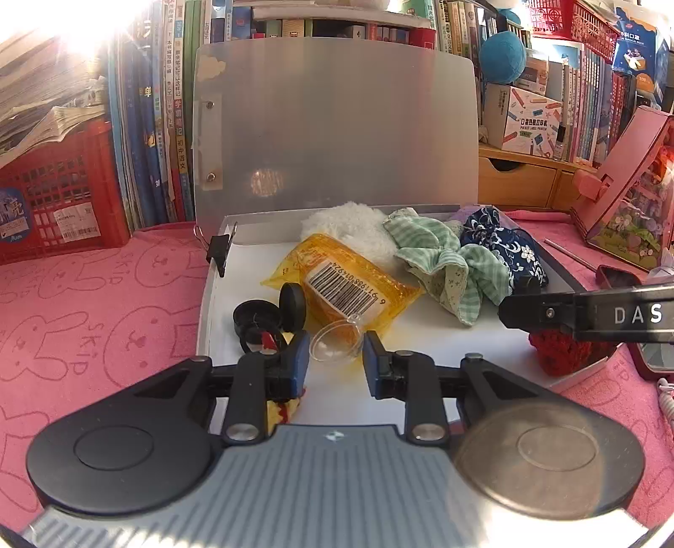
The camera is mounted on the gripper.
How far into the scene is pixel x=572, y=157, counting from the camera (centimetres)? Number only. 42.6
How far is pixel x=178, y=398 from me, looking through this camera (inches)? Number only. 2.7
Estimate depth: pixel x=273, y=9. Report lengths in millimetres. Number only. 252
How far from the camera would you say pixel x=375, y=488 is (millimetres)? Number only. 45
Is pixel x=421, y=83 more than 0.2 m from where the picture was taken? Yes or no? Yes.
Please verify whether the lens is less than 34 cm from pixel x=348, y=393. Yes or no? Yes.
